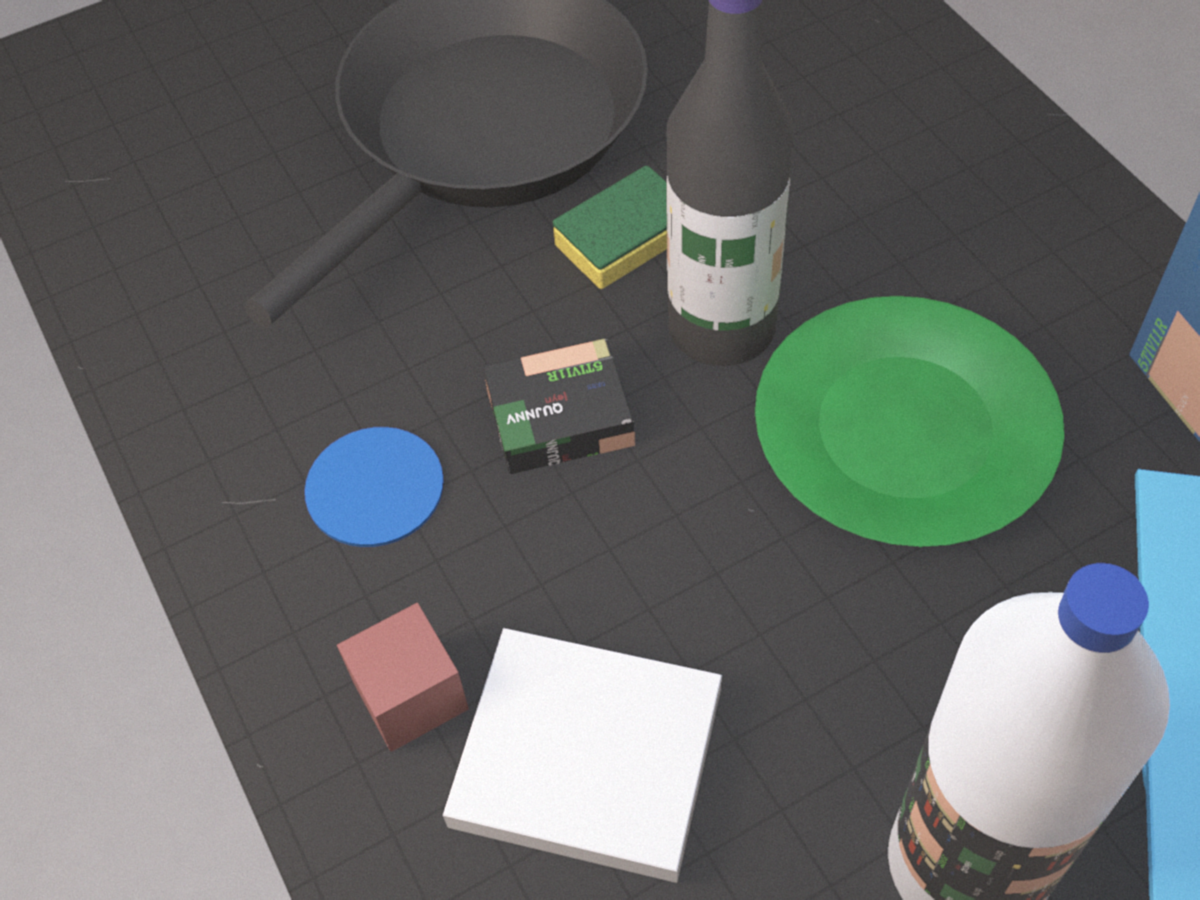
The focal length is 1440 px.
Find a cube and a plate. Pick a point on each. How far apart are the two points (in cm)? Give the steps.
Cube: pixel (404, 676), depth: about 81.9 cm
Plate: pixel (909, 421), depth: about 95.8 cm
Offset in the image plane: about 35.0 cm
Depth offset = 95.8 - 81.9 = 13.9 cm
Straight-line distance = sqrt(offset in the image plane^2 + depth offset^2) = sqrt(35.0^2 + 13.9^2) = 37.7 cm
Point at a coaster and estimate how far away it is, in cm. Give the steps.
Pixel: (374, 487)
Edges: (306, 487), (442, 487)
Apparent size = 442 - 306 = 136 px
True size: about 9.0 cm
Distance from the camera = focal length * true size / apparent size = 1440 * 9.0 / 136 = 95.3 cm
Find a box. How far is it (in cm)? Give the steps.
Pixel: (586, 754)
Edges: (472, 724), (699, 779)
Apparent size = sqrt((699 - 472)^2 + (779 - 724)^2) = 234 px
True size: about 13.5 cm
Distance from the camera = focal length * true size / apparent size = 1440 * 13.5 / 234 = 83.1 cm
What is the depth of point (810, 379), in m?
0.974
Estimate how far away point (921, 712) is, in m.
0.849
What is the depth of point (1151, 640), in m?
0.748
